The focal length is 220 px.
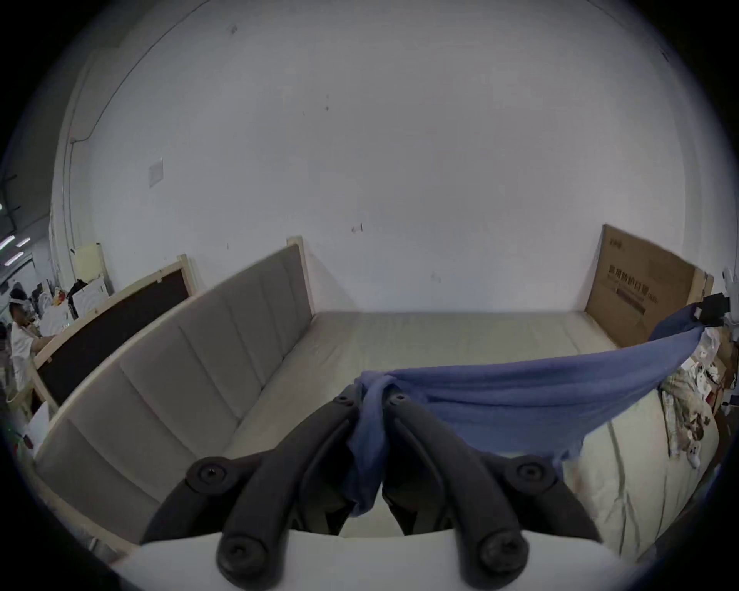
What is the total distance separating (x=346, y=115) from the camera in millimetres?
669

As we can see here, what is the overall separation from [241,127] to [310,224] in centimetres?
62.8

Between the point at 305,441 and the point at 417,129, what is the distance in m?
0.93

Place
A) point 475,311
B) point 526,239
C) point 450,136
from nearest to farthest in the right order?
point 450,136
point 526,239
point 475,311

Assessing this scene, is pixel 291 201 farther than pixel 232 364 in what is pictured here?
Yes

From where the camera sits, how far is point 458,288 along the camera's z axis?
914 mm

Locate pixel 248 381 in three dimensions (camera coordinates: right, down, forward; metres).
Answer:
(-0.352, 0.248, 0.545)

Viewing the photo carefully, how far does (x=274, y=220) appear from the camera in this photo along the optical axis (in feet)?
2.96

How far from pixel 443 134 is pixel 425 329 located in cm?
77.6

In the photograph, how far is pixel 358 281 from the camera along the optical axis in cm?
97.6

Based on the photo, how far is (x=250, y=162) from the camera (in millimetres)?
792

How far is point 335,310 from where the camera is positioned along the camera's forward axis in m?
1.06

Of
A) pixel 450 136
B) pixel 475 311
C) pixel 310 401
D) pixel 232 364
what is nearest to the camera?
pixel 232 364

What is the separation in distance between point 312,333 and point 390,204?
0.61 meters

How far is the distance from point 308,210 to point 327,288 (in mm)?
367

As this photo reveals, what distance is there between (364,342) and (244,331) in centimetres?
42.9

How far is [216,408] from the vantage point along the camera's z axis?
409 mm

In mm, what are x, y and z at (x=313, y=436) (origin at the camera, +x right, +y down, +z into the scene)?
(-20, 50, 67)

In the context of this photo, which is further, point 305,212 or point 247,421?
point 305,212

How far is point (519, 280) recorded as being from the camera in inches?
33.38

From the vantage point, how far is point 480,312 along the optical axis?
3.061 feet

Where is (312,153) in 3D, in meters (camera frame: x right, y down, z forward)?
(-0.235, -0.587, 0.756)

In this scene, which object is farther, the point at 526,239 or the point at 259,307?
the point at 526,239
